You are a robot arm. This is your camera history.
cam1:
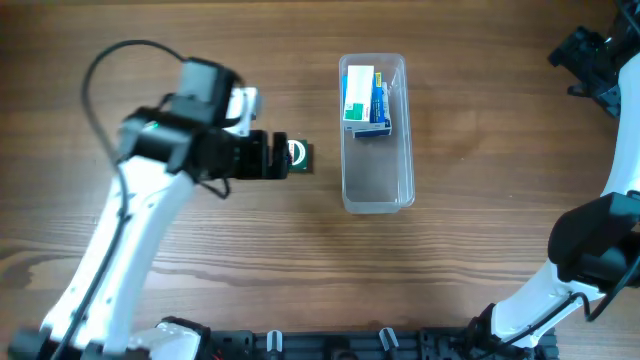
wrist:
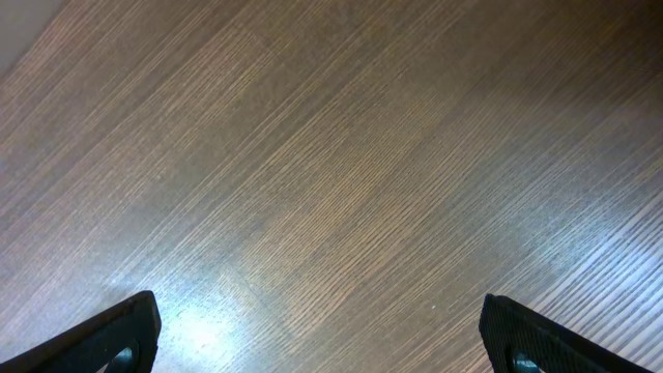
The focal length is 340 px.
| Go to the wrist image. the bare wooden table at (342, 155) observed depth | 30.3 cm |
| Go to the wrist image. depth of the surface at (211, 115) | 31.2 cm |
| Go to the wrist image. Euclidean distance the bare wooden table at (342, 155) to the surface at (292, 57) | 10.1 cm |
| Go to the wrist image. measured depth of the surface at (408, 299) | 30.0 cm |
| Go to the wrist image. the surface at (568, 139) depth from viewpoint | 28.8 cm |
